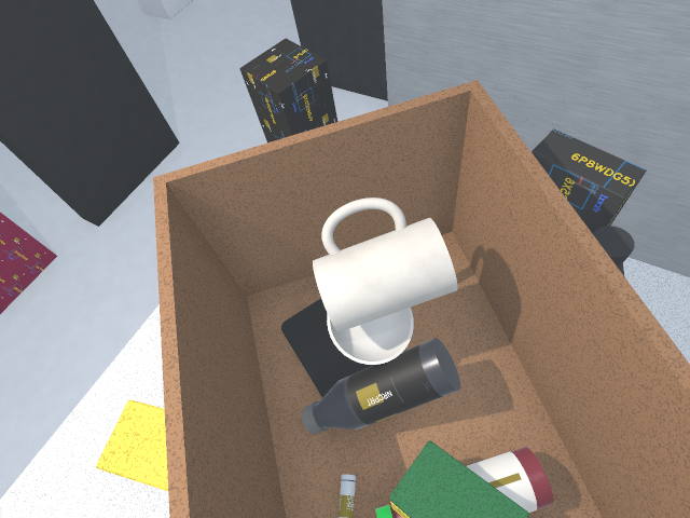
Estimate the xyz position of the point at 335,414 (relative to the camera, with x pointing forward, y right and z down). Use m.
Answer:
(0.417, -0.009, 0.149)

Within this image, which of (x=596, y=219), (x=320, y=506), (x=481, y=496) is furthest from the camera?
(x=320, y=506)

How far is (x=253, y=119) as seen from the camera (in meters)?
2.202

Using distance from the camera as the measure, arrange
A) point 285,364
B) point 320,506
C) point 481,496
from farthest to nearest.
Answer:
point 285,364
point 320,506
point 481,496

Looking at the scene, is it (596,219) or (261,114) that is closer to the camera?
(596,219)

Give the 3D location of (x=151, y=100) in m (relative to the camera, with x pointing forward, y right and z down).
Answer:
(1.949, -0.866, -0.707)

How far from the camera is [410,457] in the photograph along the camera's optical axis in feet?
1.427

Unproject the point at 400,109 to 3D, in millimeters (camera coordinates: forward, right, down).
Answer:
(384, 49, -132)

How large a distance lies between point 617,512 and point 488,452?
10.9 centimetres

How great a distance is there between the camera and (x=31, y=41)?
1.467 metres

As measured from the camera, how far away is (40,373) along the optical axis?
160.7cm

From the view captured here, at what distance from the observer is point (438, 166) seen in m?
0.456

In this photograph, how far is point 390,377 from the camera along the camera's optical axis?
39.6 centimetres

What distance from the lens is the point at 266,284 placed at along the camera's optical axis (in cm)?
54.8

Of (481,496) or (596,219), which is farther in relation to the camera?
(596,219)

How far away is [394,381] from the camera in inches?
15.46

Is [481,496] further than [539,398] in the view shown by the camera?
No

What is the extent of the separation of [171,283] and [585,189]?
0.352m

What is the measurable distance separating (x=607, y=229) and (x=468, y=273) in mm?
198

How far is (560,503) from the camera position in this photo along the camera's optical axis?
39.9 centimetres

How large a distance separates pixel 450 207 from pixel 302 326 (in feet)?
0.742

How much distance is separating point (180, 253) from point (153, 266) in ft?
5.203

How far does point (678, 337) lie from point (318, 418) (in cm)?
39.0
